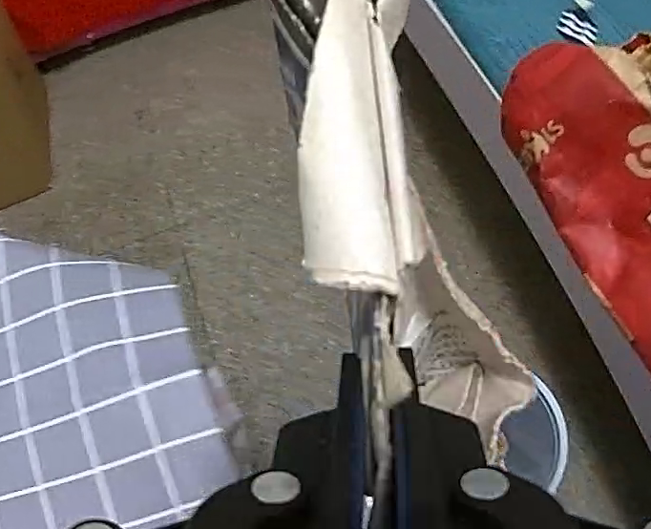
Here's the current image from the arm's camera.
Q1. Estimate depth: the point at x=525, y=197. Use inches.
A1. Around 30.9 in

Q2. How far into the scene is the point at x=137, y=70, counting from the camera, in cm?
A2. Around 135.8 cm

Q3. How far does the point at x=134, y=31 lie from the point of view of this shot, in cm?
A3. Around 141.9 cm

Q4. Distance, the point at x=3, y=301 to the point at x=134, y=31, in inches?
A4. Around 51.1 in

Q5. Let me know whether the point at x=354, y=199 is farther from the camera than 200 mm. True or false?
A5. False

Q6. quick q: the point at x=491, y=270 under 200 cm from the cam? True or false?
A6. True

